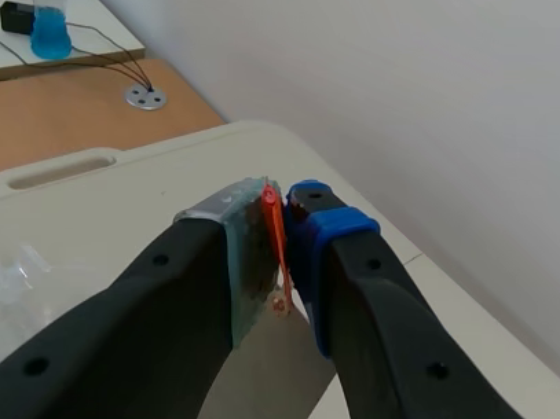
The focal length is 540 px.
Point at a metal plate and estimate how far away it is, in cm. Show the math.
Position in the image: (142, 98)
Opposite edges: (124, 94), (165, 100)
Span in pixels = √((165 − 124)² + (100 − 94)²) = 41 px
Actual span ≈ 7.4 cm
Distance = focal length × actual span / span in pixels = 540 × 7.4 / 41 = 97.5 cm
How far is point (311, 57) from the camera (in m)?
0.818
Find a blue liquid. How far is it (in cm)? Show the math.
Position in the image: (50, 40)
Opposite edges: (50, 8), (50, 59)
Span in pixels = 59 − 8 = 51 px
Actual span ≈ 9.1 cm
Distance = focal length × actual span / span in pixels = 540 × 9.1 / 51 = 96.4 cm
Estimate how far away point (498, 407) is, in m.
0.061
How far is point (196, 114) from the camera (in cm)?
102.0
